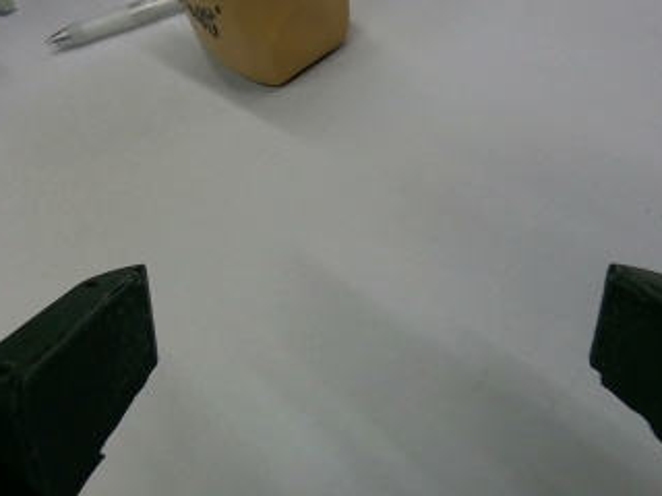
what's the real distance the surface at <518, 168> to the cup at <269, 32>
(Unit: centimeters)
11.5 centimeters
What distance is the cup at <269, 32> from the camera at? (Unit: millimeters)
188 millimeters
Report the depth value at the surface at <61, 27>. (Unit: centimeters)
28.6 centimeters
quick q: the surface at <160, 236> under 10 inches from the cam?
yes
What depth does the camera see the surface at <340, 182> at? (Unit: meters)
0.177 meters
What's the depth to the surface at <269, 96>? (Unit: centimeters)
21.2 centimeters
